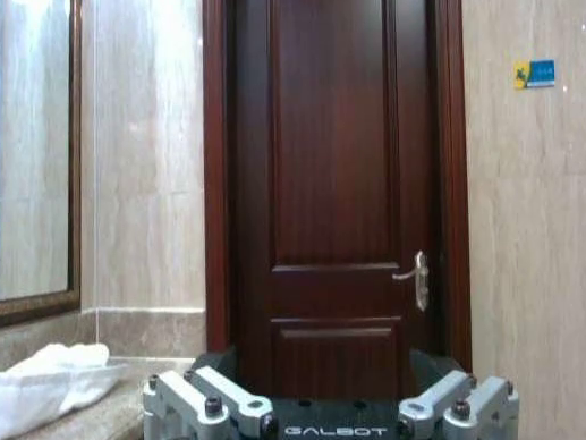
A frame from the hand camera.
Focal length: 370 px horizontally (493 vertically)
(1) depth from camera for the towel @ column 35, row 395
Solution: Around 72.7 cm
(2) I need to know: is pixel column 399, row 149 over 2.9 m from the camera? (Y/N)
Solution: N
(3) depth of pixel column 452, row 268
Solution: Around 110.3 cm
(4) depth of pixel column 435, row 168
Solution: Around 120.7 cm
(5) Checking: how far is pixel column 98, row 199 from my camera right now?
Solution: Around 126.4 cm
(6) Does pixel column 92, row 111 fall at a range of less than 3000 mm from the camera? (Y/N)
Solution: Y
